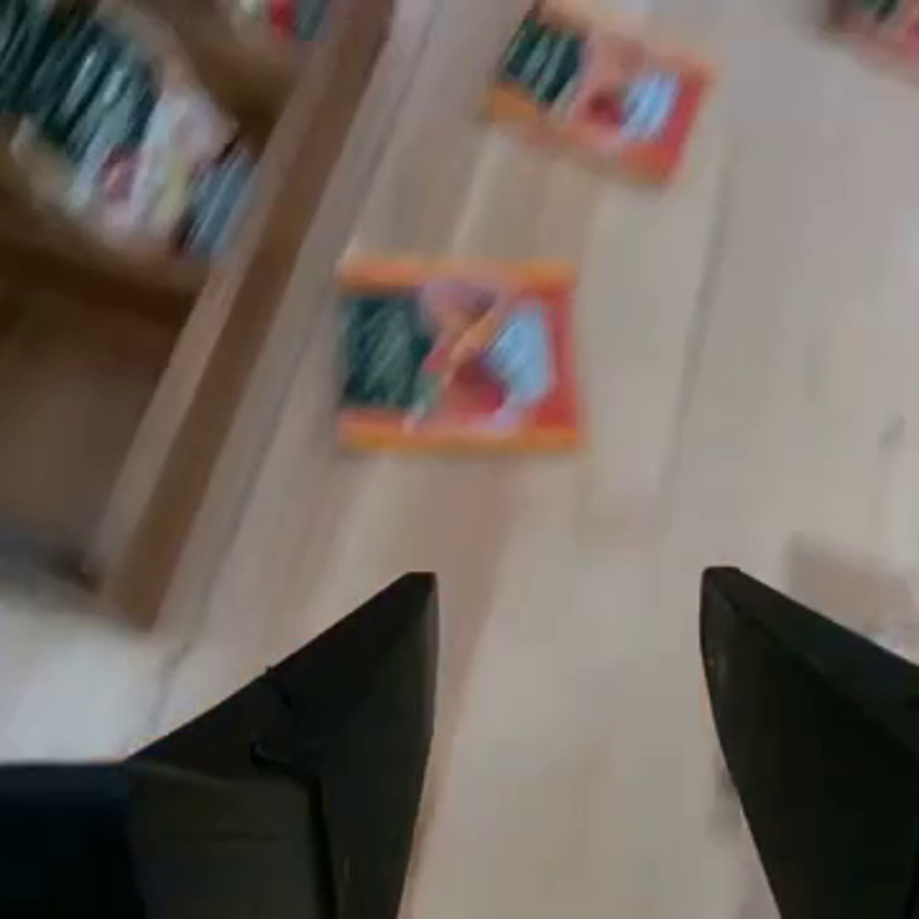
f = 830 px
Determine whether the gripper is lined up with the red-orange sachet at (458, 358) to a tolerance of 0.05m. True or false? True.
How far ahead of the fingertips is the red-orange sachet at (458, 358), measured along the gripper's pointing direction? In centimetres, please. Approximately 15.6cm.
